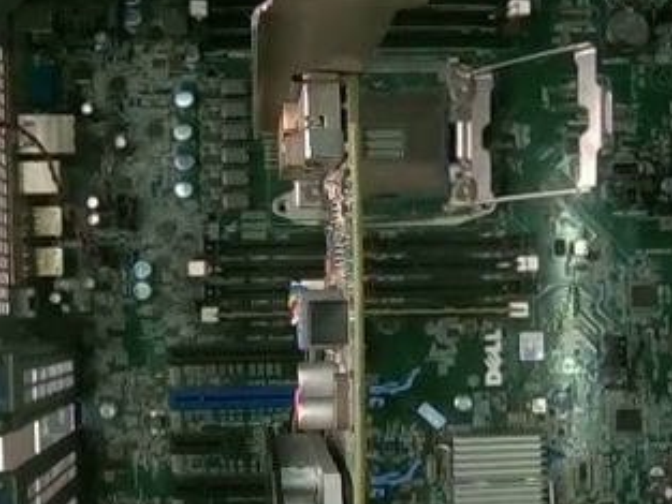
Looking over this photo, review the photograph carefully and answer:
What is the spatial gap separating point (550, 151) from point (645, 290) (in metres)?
0.079

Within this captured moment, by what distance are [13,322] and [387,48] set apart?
8.22 inches

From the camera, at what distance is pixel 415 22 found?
1.325ft

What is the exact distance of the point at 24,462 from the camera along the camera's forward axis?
0.284m

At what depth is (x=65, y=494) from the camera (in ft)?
1.121

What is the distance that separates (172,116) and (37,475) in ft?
0.574

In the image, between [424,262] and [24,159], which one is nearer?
[24,159]

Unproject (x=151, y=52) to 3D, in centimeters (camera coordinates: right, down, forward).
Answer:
(-8.5, -9.2, 39.3)

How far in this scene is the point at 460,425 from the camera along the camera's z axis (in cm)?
39.5

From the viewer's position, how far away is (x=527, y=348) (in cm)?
40.0

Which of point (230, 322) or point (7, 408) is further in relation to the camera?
point (230, 322)

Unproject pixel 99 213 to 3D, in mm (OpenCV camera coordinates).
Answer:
(-108, -18, 382)

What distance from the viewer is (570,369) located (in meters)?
0.402

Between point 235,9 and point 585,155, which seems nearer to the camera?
point 585,155

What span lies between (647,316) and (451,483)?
12.1 centimetres

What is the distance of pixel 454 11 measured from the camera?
0.405 m

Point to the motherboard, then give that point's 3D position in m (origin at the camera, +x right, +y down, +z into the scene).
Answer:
(512,361), at (0.082, 0.052, 0.400)

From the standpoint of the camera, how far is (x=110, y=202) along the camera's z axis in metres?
0.385

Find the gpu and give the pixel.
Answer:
(325, 445)
